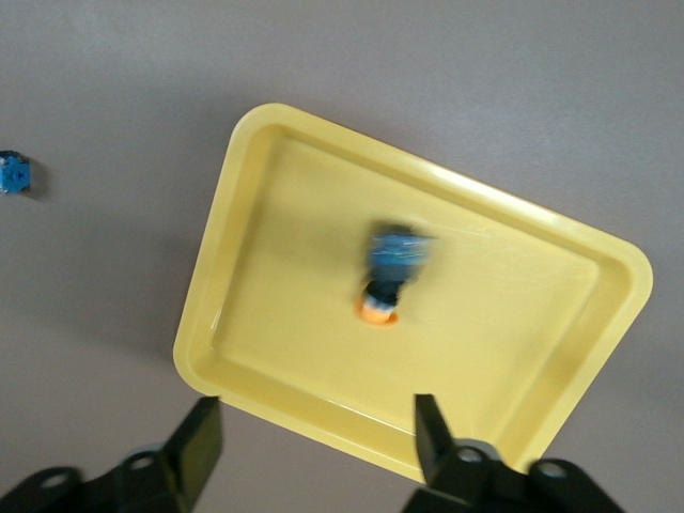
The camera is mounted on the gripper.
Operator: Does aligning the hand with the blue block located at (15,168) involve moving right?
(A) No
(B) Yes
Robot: (A)
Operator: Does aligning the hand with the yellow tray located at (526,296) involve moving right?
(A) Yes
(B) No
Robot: (A)
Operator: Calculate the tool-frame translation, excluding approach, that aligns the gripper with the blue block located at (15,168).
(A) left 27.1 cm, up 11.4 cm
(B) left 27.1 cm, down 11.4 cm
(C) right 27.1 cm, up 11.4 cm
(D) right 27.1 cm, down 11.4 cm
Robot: (A)
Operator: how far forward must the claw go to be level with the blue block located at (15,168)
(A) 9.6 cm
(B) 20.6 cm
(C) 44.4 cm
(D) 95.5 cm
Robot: (B)
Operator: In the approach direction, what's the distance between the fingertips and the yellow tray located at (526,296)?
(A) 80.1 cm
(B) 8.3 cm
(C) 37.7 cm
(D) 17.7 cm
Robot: (D)
